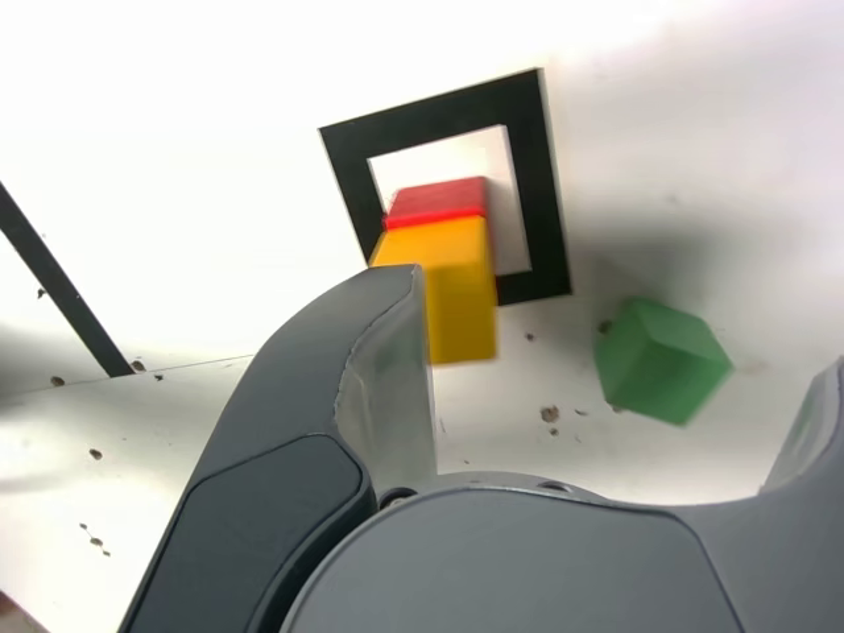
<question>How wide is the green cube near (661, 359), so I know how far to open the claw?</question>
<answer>61 mm</answer>
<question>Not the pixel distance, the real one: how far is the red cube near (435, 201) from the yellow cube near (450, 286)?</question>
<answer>58 mm</answer>
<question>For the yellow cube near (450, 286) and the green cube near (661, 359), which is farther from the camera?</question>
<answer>the green cube</answer>
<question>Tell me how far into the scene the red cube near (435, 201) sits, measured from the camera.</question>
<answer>212 mm</answer>
